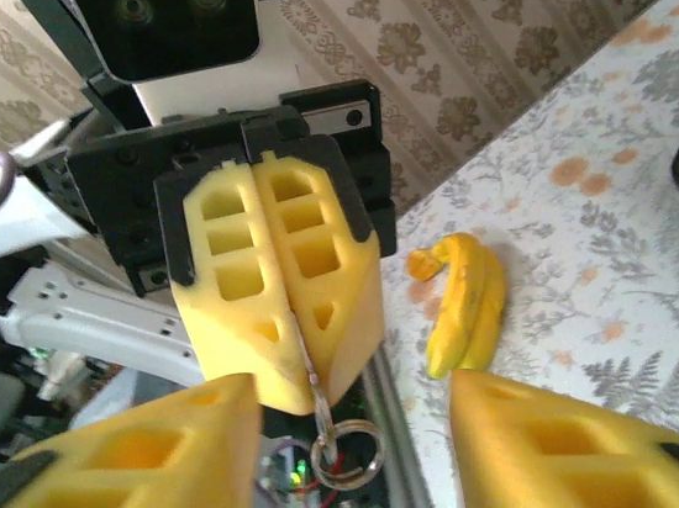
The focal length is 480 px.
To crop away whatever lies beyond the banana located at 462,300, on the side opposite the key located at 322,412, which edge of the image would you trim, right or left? right
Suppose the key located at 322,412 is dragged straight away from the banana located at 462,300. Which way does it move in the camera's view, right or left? left
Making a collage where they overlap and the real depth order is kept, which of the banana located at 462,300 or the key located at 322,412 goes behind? the banana
